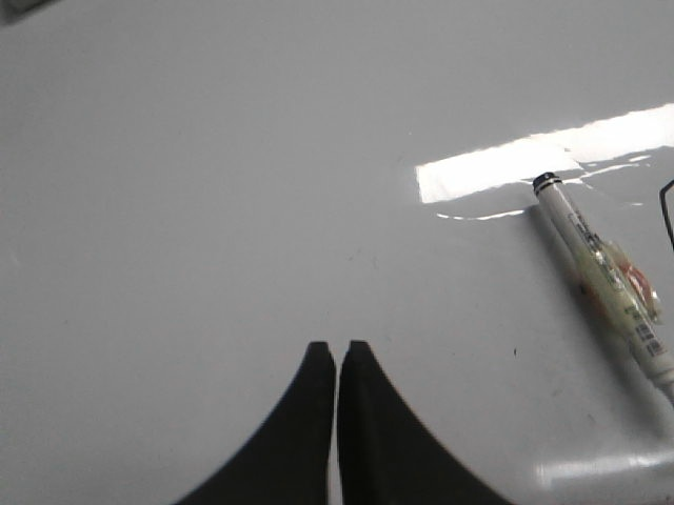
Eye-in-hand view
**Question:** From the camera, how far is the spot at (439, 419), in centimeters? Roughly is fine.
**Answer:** 27 centimeters

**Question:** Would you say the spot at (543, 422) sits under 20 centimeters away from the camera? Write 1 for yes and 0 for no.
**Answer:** 0

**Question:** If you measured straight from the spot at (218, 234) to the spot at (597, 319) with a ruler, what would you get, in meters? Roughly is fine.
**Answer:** 0.23 meters

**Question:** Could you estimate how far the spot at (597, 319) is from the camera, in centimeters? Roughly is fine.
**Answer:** 27 centimeters

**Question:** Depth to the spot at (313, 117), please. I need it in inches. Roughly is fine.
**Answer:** 14 inches

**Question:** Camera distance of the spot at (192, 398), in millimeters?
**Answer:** 296 millimeters

